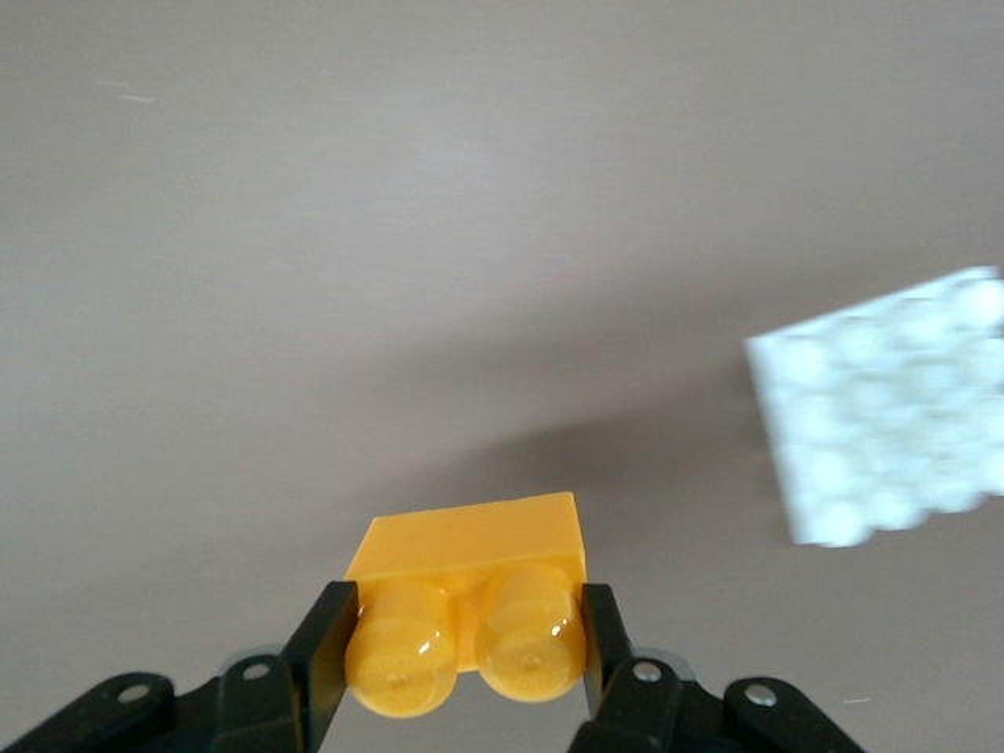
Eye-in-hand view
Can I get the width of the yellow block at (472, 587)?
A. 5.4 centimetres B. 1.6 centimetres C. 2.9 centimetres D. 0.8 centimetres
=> A
